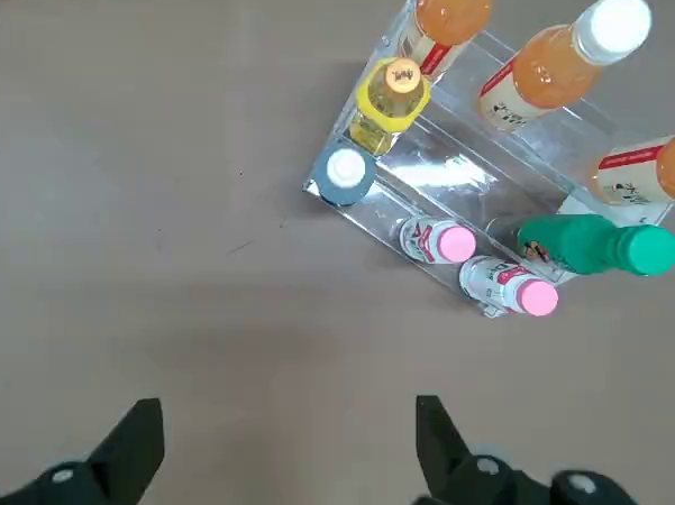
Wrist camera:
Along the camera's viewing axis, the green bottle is 432 mm out.
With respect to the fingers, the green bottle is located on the right.
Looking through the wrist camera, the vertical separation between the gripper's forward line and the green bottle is 25 mm up.
